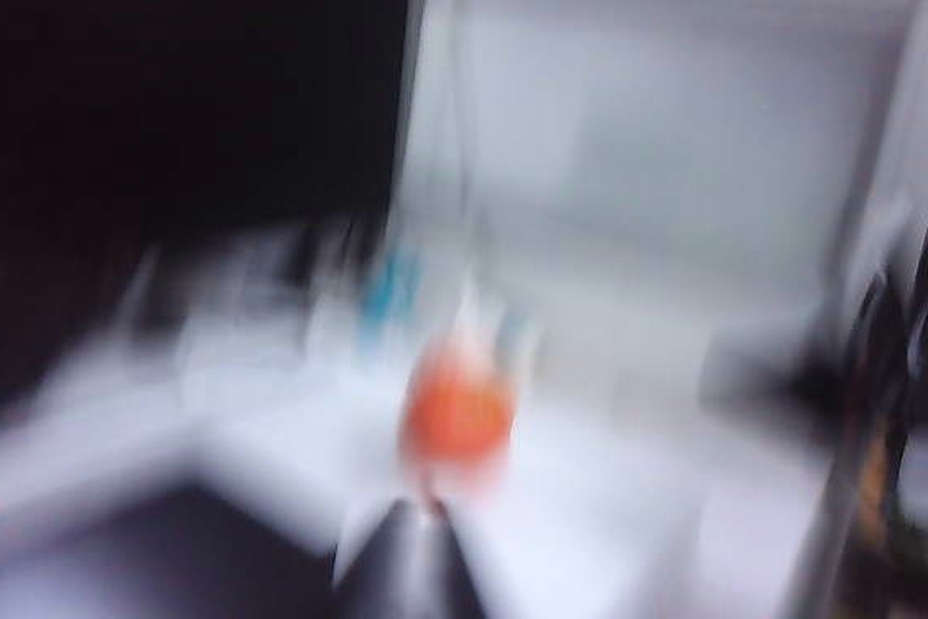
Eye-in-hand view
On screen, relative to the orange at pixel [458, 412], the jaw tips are lower.
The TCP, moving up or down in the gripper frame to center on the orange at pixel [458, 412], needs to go 257 millimeters down.
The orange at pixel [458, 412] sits 392 millimeters from the gripper's fingertips.
